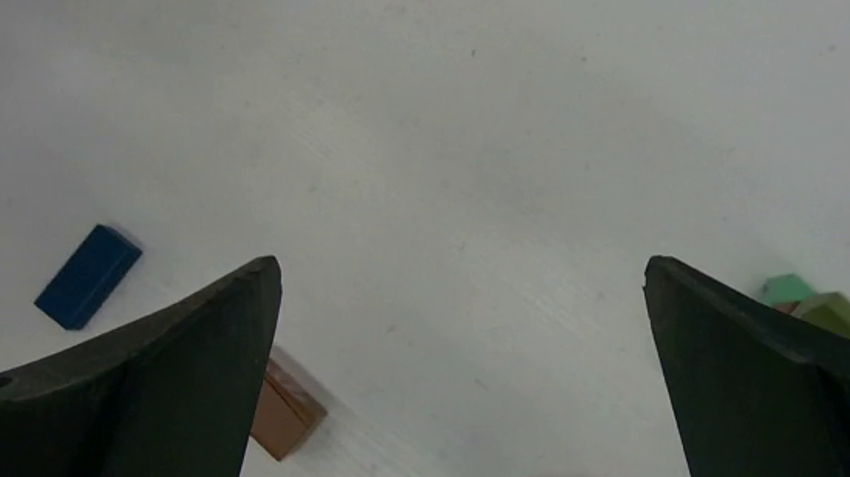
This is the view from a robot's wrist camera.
If the camera turned toward the brown block at pixel (286, 416) and badly overshot, from which edge of the view would the brown block at pixel (286, 416) leave, right or left?
1) right
2) left
Answer: 1) right
If the camera image were flipped horizontally, on which side of the blue block at pixel (95, 269) would the brown block at pixel (286, 416) appear, right or left?
1) right
2) left
Answer: 2) left
